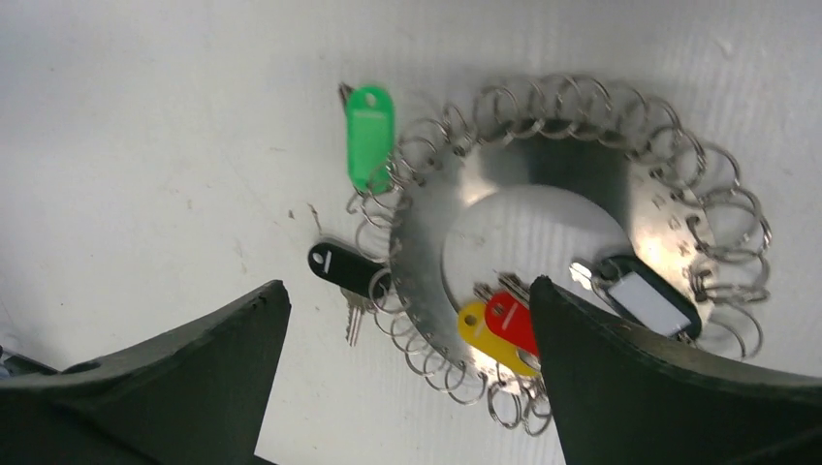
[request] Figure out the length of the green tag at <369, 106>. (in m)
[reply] About 0.041 m.
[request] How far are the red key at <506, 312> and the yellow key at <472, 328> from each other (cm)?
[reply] It comes to 2.0 cm.
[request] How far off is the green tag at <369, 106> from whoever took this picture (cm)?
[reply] Approximately 17.8 cm.
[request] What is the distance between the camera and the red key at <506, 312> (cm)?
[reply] It's roughly 19.4 cm from the lens.
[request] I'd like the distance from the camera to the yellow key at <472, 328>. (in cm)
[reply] Close to 20.5 cm.
